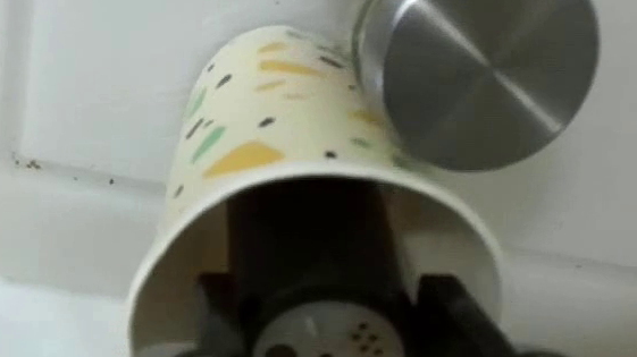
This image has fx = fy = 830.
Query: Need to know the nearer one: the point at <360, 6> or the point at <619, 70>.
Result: The point at <360, 6>
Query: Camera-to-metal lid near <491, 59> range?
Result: 171 mm
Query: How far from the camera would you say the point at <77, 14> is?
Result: 258 mm
